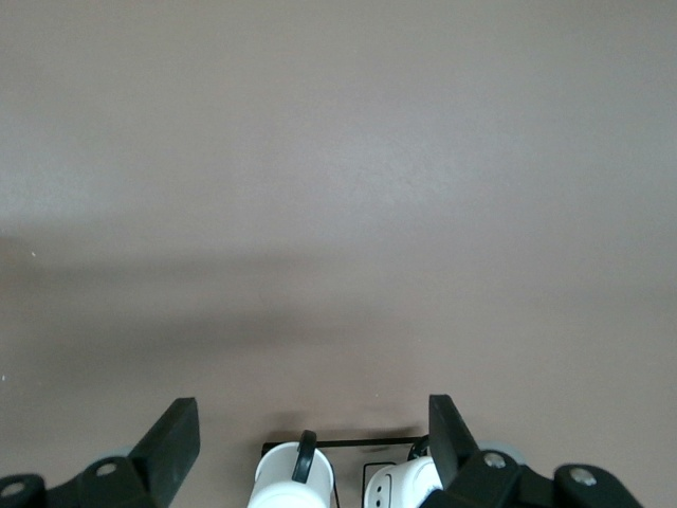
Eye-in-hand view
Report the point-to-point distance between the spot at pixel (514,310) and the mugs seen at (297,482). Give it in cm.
34.9 centimeters.
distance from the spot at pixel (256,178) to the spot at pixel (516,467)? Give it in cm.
47.2 centimeters.
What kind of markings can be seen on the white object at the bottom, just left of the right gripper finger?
It has small dark marks and thin dark lines on its white surface.
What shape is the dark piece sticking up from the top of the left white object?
It is a narrow, curved band that arches like a loop.
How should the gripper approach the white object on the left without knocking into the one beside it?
It should come straight down with its fingers lined up carefully, then close gently, since the neighbouring object is close by.
